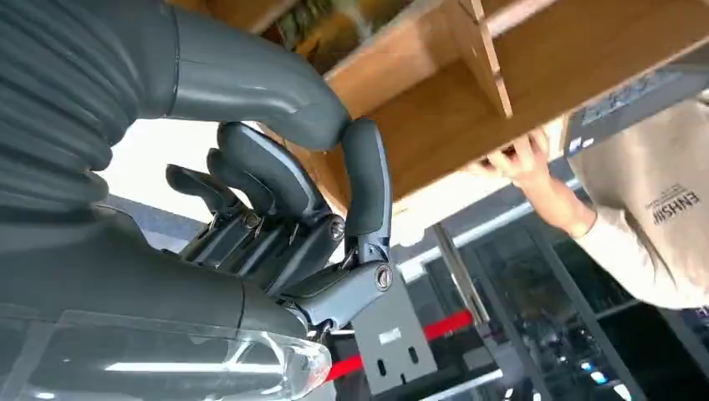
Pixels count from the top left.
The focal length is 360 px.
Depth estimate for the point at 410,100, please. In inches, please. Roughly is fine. 9
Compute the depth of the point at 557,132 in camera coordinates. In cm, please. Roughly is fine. 51
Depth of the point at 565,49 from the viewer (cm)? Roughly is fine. 19
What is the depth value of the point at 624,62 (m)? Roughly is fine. 0.17
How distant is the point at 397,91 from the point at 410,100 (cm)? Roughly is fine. 1
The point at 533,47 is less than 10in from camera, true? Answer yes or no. Yes.
